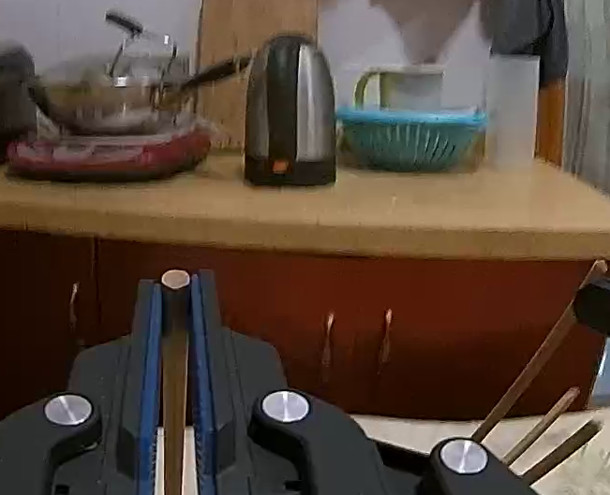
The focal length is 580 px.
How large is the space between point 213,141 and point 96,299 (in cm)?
52.4

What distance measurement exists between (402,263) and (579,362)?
32.5 cm

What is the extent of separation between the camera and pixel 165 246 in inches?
29.38

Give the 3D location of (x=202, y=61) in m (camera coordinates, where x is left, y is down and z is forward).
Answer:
(0.218, -0.407, 1.194)

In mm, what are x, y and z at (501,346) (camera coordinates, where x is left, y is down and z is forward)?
(-276, 143, 761)

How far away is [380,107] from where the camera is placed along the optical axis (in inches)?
40.87

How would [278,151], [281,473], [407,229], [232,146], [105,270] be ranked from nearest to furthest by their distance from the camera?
[281,473] → [407,229] → [105,270] → [278,151] → [232,146]

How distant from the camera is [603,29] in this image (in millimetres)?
1350

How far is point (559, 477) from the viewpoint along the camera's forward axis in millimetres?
520

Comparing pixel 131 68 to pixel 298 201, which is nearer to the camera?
pixel 298 201

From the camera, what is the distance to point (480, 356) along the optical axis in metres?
0.766

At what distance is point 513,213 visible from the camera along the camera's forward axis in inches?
29.89

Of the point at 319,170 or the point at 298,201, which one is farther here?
the point at 319,170

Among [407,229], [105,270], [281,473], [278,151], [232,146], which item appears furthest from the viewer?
[232,146]

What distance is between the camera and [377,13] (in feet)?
3.825

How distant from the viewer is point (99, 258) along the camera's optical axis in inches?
30.07

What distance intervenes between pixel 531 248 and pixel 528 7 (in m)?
0.598

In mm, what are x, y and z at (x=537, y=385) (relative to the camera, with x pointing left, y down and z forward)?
(-344, 207, 777)

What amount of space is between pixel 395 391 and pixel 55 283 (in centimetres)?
51.2

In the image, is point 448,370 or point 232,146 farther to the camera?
point 232,146

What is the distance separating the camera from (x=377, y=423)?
2.161ft

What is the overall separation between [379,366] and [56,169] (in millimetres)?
575

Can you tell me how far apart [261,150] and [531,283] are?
0.441m
